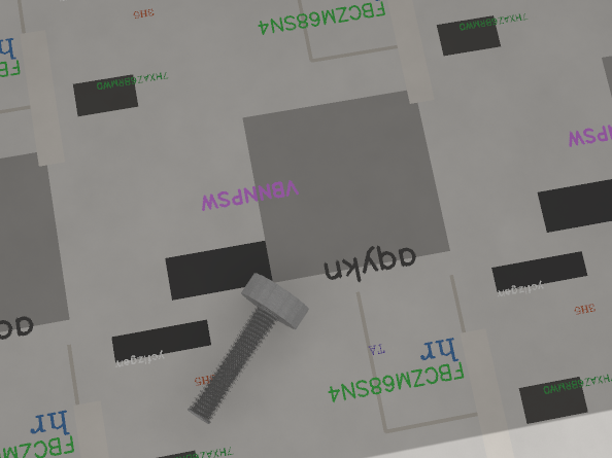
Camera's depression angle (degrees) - 79 deg
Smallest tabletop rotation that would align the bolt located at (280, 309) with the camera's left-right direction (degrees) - 57 deg
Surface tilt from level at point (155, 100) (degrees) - 0 deg
